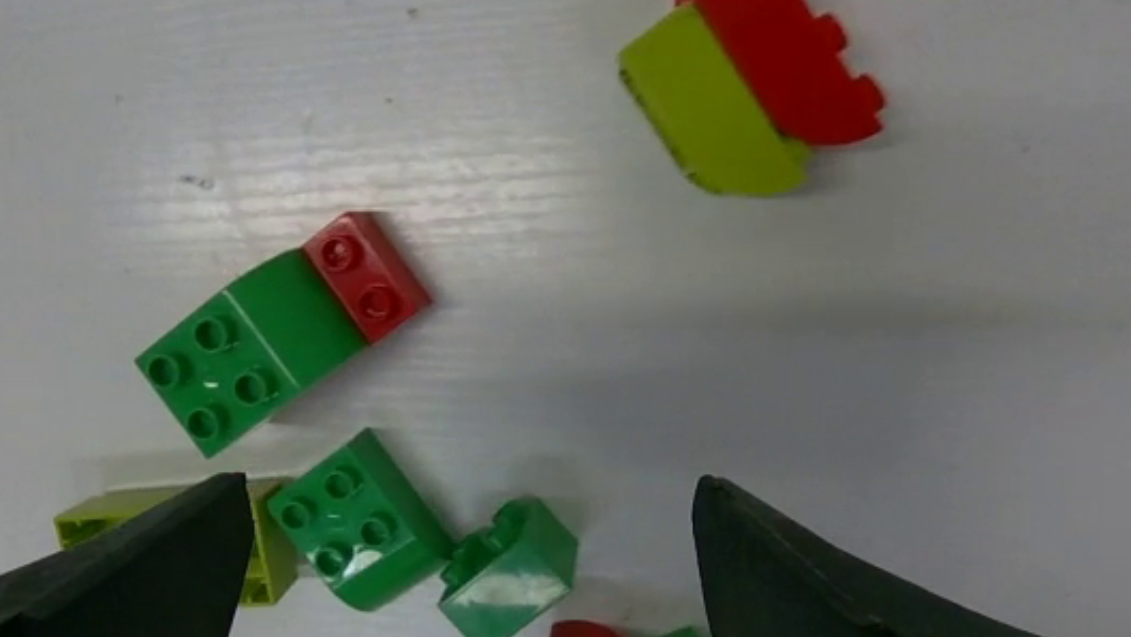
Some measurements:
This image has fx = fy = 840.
Query: Slicing the image top to bottom at a point between the yellow-green lego @ (680, 75) and the green brick @ (358, 520), would the green brick @ (358, 520) be in the right or left half?
Result: left
Query: If we cropped this photo down to only its left half, would the green brick @ (358, 520) still be in it?
Result: yes
Query: If a hook dragged the red lego @ (351, 253) horizontally until it lined up with the picture's centre, would it move right or left?
Result: right
Query: After flipping this image so top swaps with bottom, is the red lego @ (351, 253) on the right or left?
Result: left
